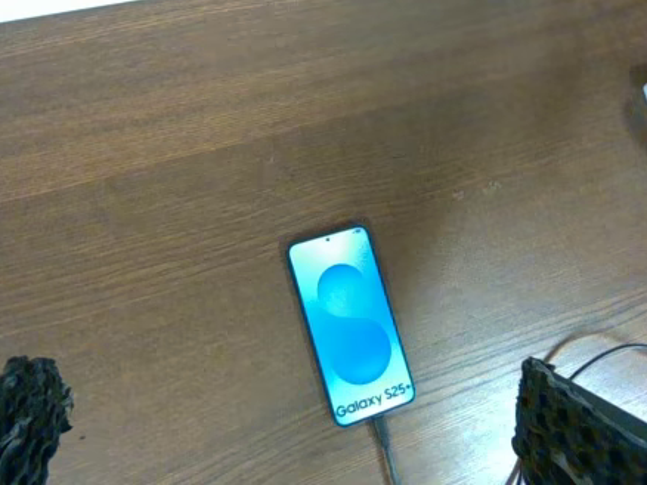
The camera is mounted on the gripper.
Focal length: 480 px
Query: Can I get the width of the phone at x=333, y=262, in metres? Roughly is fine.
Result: 0.07
